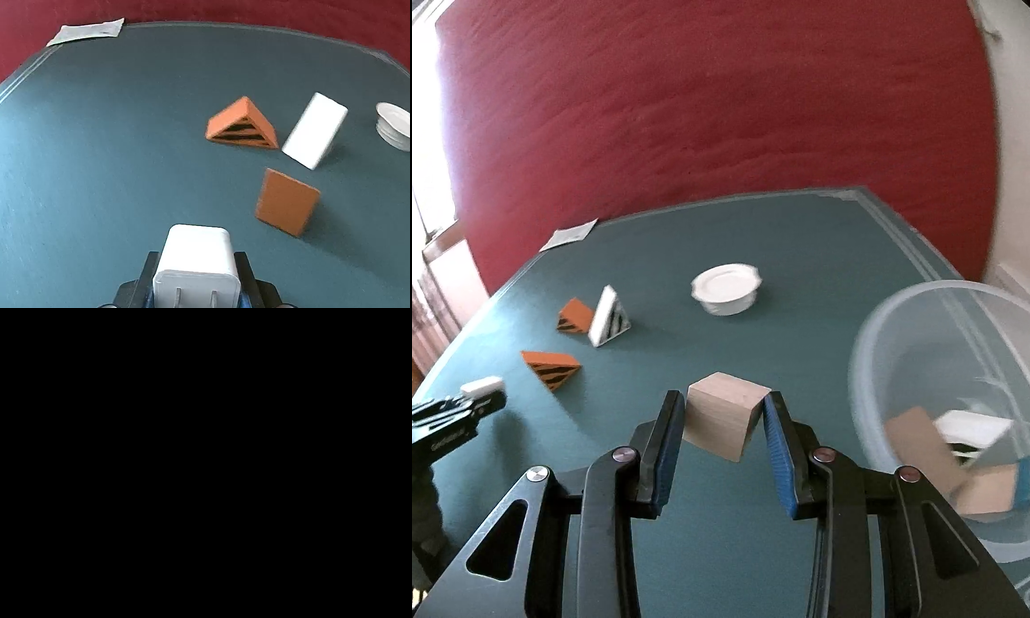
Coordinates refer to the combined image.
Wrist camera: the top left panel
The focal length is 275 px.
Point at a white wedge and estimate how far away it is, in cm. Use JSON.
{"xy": [315, 130], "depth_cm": 19.6}
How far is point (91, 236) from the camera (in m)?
0.146
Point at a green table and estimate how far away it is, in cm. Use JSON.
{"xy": [65, 187], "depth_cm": 17.2}
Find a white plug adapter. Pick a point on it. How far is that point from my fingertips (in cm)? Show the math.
Where the fingertips would meet: at (198, 254), depth ≈ 13.1 cm
White plug adapter: at (196, 268), depth ≈ 8.2 cm
Ahead = object depth - fingertip depth = 8.2 - 13.1 = -4.9 cm
Right of the fingertips ≈ -0.1 cm
Down from the fingertips ≈ -0.9 cm
Distance = √(ahead² + right² + down²) = √((-4.9)² + (-0.1)² + (-0.9)²) = 5.0 cm
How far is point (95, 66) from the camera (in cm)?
33.7
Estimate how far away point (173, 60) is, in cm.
34.2
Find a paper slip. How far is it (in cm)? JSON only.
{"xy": [87, 31], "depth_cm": 46.5}
